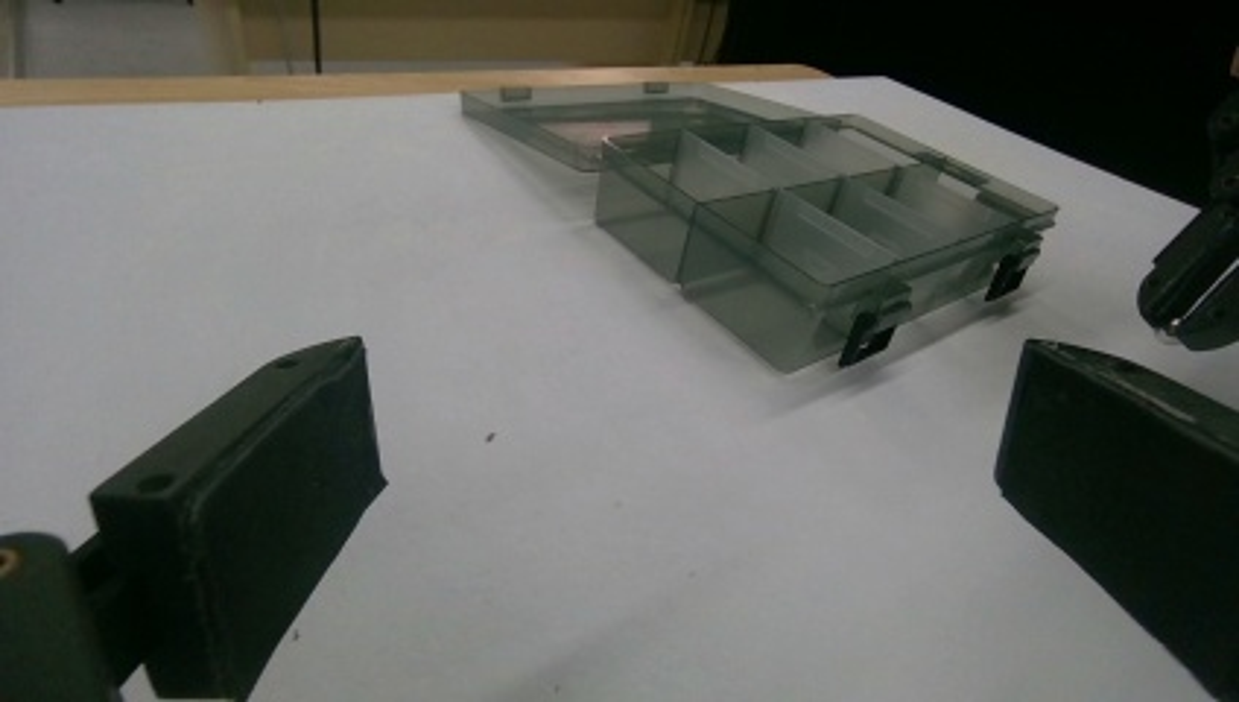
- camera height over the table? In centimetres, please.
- Roughly 14.8 centimeters.
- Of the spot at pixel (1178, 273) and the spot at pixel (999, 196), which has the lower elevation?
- The spot at pixel (999, 196).
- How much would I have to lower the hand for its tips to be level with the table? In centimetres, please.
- Roughly 7.8 centimeters.
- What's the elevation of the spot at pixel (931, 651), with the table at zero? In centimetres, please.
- Roughly 0.0 centimeters.
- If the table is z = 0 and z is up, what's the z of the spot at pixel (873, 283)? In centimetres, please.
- Roughly 4.0 centimeters.
